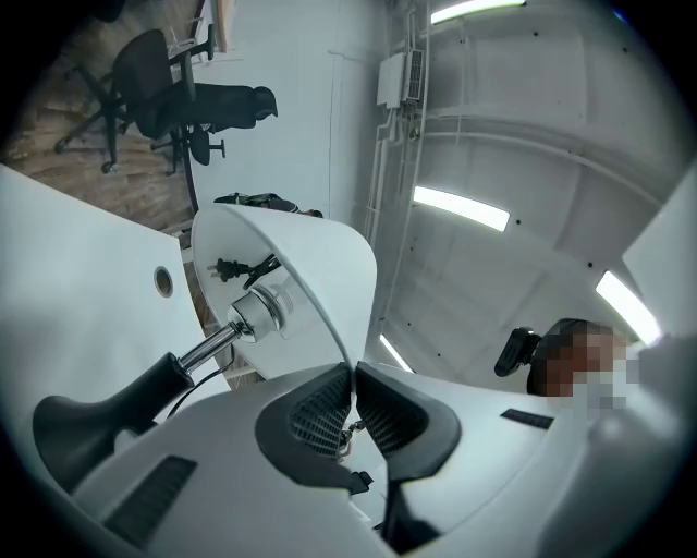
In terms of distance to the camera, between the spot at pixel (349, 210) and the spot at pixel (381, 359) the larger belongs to the spot at pixel (381, 359).
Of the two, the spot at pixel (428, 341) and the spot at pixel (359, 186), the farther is the spot at pixel (428, 341).
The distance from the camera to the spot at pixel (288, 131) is 6.2 ft.
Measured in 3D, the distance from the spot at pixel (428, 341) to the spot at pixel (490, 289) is 6.5 ft.
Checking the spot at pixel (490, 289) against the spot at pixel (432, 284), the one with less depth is the spot at pixel (490, 289).
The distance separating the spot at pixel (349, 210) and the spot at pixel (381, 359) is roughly 12.8 ft.
